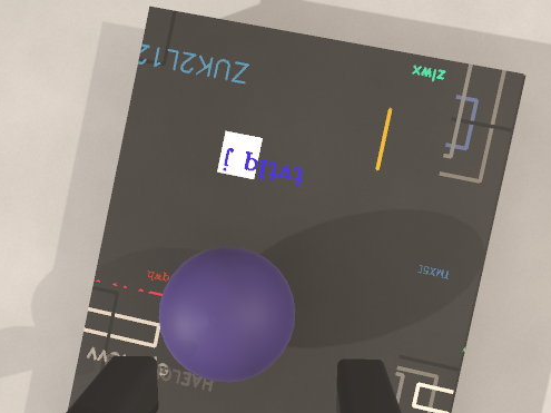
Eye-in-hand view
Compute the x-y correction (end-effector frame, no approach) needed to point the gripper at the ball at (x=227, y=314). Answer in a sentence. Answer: Jog 0.3 inches left and 0.1 inches up.
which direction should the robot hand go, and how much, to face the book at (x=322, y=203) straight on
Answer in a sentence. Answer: The move is 0.7 inches right and 1.1 inches up.
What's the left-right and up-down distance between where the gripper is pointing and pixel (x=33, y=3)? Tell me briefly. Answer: 3.5 inches left and 3.8 inches up.
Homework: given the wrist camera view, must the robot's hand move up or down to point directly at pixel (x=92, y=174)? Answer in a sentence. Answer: Move the hand up.
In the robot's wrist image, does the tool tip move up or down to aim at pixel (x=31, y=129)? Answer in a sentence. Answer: Nudge it up.
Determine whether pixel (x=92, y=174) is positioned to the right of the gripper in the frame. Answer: No.
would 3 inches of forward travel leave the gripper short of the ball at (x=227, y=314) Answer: No.
